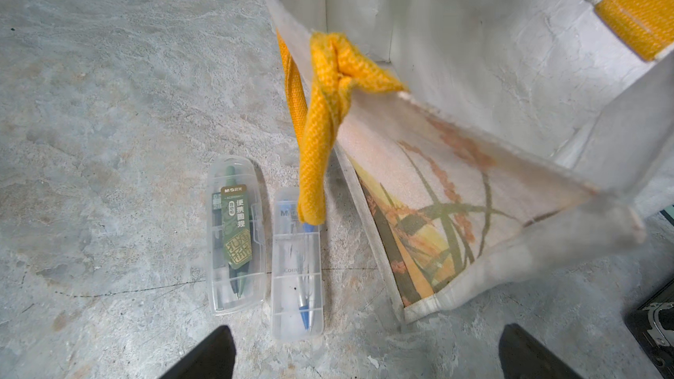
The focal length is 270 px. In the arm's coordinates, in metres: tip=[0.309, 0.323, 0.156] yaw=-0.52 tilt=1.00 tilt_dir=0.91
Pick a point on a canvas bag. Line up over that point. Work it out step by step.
Canvas bag: at (546, 109)
Where the gripper would land: (326, 349)
Error right in the image ≈ 0.123 m
Error up in the image ≈ 0.129 m
Image right, in the arm's axes = (cos(yaw), sin(yaw)) = (cos(-0.52), sin(-0.52)) = (0.868, -0.497)
Image up, in the arm's axes = (-sin(yaw), cos(yaw)) = (0.497, 0.868)
Move = error right * image right + error up * image up = 0.123 * (0.868, -0.497) + 0.129 * (0.497, 0.868) = (0.171, 0.051) m
Target = tip + move = (0.309, 0.323) + (0.171, 0.051) = (0.480, 0.374) m
Length of the move = sqrt(0.171^2 + 0.051^2) = 0.178 m
Lined up before moving (within 0.02 m)? 0.178 >= 0.02, so no
